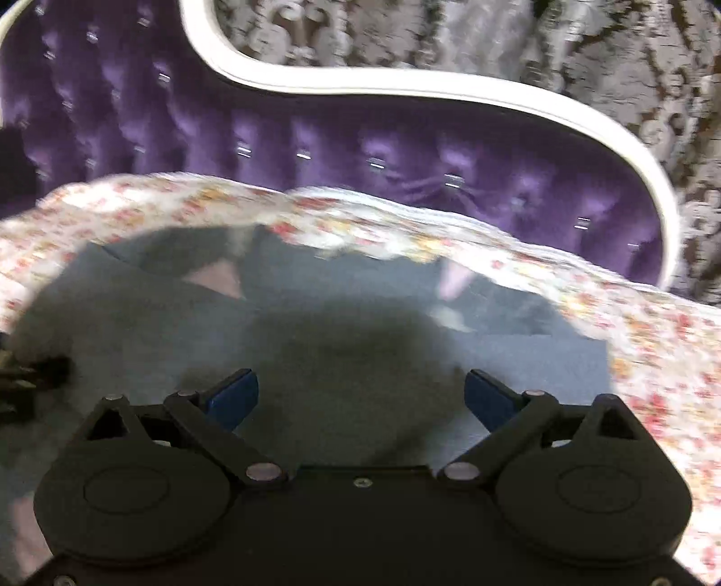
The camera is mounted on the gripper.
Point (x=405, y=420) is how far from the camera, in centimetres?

16.2 cm

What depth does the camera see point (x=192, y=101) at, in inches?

15.0 in

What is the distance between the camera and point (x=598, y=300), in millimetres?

288 mm

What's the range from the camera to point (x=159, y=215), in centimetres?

30.5 cm

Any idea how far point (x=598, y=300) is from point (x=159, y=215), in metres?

0.472 m

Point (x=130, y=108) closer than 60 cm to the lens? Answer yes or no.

Yes

